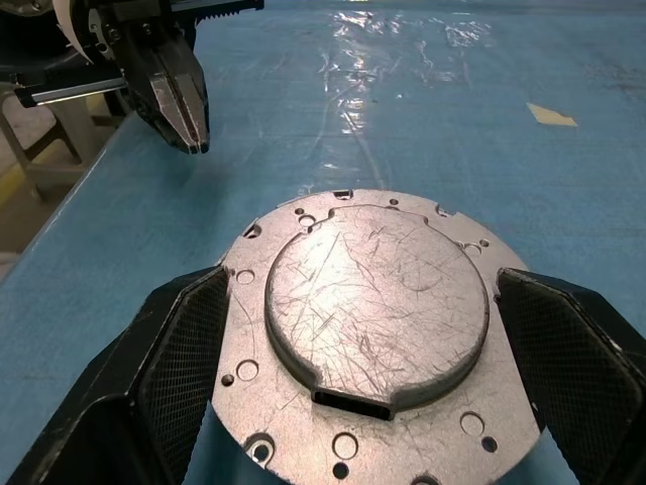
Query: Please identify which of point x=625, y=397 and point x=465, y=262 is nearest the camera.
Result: Of point x=625, y=397 and point x=465, y=262, the one in front from the camera's view is point x=625, y=397.
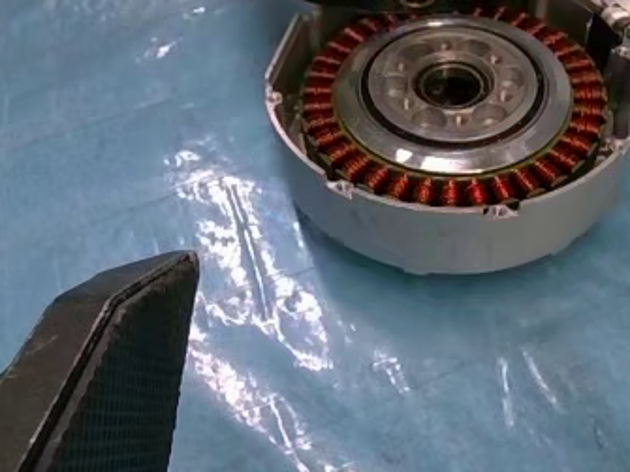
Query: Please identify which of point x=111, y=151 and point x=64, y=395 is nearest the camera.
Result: Of point x=111, y=151 and point x=64, y=395, the one in front from the camera's view is point x=64, y=395.
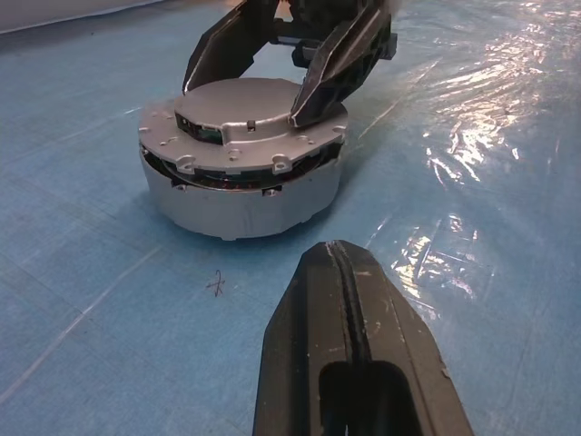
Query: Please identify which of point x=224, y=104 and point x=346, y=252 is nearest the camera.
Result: Of point x=224, y=104 and point x=346, y=252, the one in front from the camera's view is point x=346, y=252.
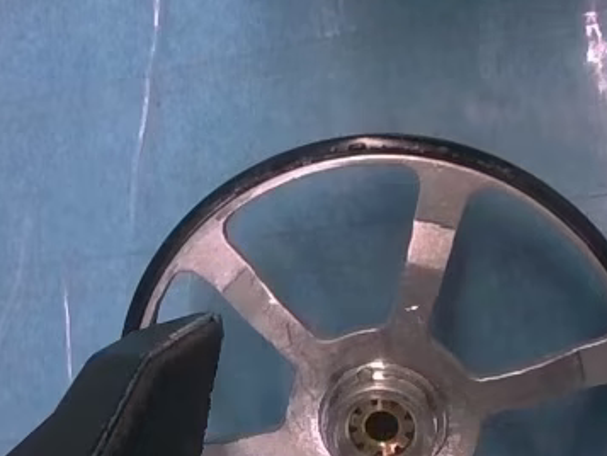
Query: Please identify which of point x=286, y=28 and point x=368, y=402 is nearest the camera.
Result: Of point x=286, y=28 and point x=368, y=402, the one in front from the camera's view is point x=368, y=402.
